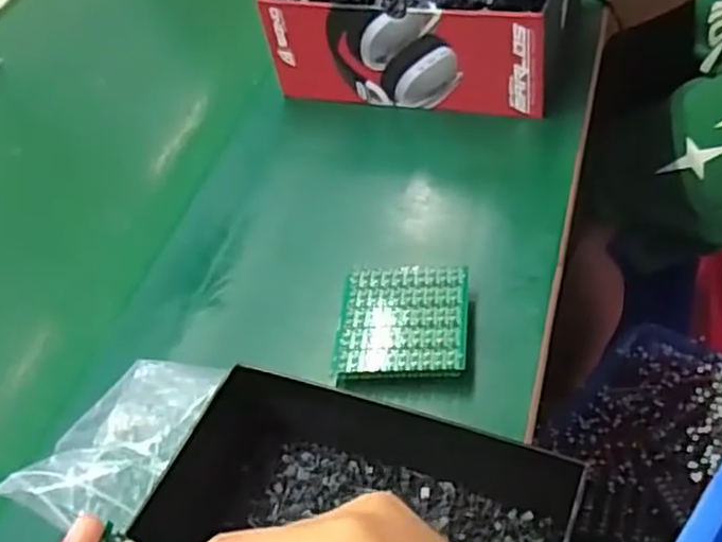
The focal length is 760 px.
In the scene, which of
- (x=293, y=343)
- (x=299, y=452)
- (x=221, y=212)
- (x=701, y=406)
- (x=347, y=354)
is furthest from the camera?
(x=701, y=406)

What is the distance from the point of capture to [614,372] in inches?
35.21

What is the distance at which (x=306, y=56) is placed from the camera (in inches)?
27.43

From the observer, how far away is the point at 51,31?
941mm

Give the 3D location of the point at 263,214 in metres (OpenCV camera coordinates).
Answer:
(-0.076, -0.042, 0.628)

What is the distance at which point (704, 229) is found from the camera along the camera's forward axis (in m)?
0.915

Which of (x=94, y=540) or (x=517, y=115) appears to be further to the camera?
(x=517, y=115)

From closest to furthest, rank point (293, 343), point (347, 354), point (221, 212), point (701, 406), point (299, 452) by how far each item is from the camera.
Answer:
point (299, 452) → point (347, 354) → point (293, 343) → point (221, 212) → point (701, 406)

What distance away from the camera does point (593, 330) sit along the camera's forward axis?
1004 millimetres

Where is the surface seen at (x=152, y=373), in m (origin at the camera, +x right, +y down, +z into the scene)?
(-0.135, 0.069, 0.507)

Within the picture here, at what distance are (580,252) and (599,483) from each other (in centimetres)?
32.3

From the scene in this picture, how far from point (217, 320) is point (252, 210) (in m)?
0.112

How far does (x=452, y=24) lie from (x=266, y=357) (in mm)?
298

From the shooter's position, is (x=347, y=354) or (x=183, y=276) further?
(x=183, y=276)

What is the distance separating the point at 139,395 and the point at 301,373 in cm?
10.7

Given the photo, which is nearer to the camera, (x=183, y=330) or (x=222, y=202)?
(x=183, y=330)

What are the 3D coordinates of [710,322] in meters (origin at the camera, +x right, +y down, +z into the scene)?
(0.579, 0.085, 1.199)

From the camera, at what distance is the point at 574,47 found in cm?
73.3

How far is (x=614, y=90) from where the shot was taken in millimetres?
1032

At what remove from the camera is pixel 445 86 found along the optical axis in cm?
66.0

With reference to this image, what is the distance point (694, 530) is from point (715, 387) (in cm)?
38.5

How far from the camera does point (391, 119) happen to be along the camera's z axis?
0.699m

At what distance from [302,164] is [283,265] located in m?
0.116
